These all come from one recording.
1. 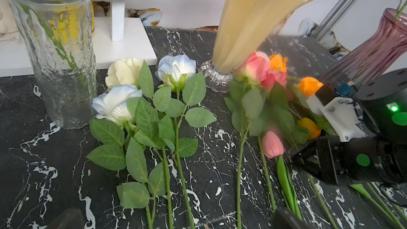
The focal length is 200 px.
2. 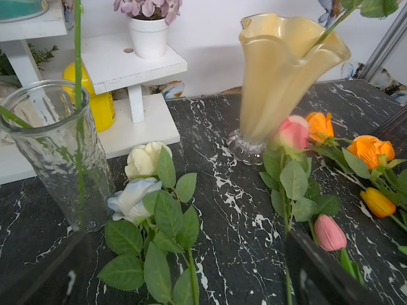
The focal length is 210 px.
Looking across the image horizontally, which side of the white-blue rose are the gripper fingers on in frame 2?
Right
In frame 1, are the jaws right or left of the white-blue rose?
Right
